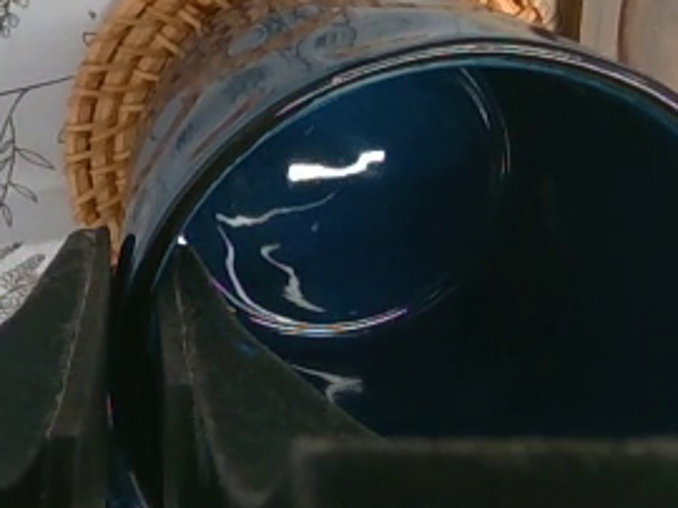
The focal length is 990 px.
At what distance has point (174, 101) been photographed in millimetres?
158

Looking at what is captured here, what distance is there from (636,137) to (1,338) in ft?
0.31

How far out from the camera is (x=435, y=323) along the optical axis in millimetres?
210

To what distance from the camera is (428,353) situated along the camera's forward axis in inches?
8.08

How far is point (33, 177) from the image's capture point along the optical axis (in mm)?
209

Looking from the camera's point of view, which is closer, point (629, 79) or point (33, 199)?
point (629, 79)

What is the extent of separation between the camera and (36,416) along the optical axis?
0.263ft

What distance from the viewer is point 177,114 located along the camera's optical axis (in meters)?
0.15

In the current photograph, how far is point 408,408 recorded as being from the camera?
194 mm

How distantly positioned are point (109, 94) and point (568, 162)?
0.296 feet

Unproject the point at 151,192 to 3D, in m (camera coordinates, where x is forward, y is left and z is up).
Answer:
(0.132, 0.025, 0.008)

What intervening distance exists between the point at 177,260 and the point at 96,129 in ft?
0.28

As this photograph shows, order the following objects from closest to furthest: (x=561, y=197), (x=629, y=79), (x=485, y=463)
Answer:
(x=485, y=463)
(x=629, y=79)
(x=561, y=197)

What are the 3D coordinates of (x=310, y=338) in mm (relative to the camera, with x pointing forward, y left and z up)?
(211, 7, -17)

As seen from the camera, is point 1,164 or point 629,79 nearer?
point 629,79

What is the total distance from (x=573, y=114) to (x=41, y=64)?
0.346 feet

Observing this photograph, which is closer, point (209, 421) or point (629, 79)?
point (209, 421)

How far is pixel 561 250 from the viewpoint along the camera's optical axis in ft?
0.62

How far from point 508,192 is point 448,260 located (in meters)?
0.02

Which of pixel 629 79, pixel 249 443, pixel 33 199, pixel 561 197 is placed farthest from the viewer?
pixel 33 199

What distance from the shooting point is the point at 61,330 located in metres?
0.10

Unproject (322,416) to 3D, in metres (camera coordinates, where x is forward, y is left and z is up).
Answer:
(0.087, 0.002, -0.014)

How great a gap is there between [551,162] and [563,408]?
0.04 metres
